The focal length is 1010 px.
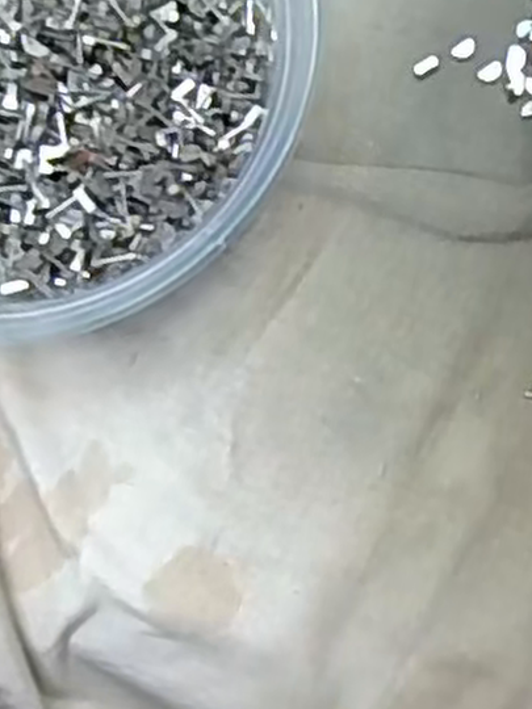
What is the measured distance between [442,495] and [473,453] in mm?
12

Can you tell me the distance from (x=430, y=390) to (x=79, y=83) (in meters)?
0.109

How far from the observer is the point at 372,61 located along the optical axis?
26.0 cm

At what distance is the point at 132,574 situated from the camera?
0.808 feet

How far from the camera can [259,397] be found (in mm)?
250

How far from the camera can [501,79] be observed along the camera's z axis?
0.839 ft

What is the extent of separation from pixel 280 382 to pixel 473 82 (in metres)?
0.092

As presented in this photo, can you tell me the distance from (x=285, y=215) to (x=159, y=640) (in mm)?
107

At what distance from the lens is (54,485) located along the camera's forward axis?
25.5 cm

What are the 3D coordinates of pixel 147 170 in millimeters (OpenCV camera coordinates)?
(-26, -41, 224)

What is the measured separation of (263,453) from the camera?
0.813 ft

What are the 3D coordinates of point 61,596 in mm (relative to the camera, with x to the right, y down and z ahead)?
(-49, 58, 253)

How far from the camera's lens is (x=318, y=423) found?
248 millimetres

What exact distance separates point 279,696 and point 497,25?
17.6 centimetres

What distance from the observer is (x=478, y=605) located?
0.241 m

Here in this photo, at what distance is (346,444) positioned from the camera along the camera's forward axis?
24.7 cm

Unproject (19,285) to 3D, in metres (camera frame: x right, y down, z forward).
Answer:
(-0.055, -0.016, 0.229)

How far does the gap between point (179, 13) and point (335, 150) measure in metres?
0.053
